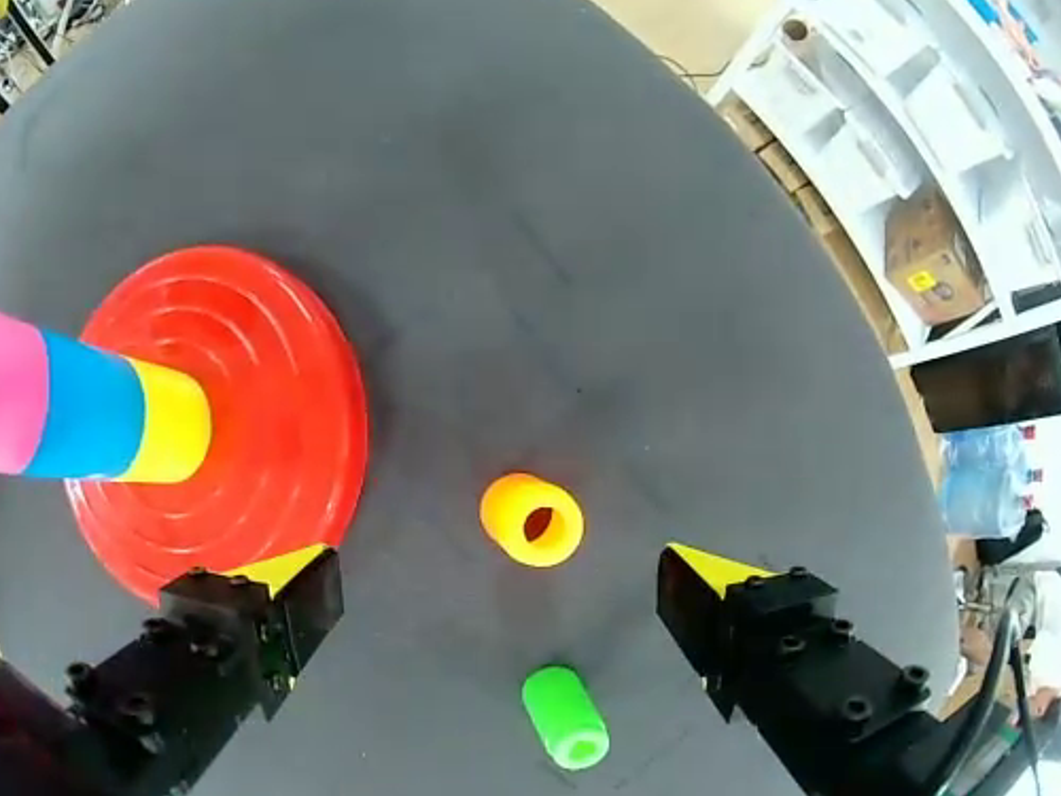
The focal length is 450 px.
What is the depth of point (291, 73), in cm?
20.2
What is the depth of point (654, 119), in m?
0.236
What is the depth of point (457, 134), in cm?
21.2
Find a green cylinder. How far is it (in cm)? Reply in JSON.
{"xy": [569, 727], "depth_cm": 13.5}
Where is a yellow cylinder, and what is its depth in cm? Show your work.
Position in the image: (531, 516)
Endpoints: (502, 549), (562, 489)
Apparent span = sqrt((562 - 502)**2 + (549 - 489)**2) = 85 px
Physical span ~ 2.8 cm
Depth = focal length * physical span / apparent span = 450 * 2.8 / 85 = 14.8 cm
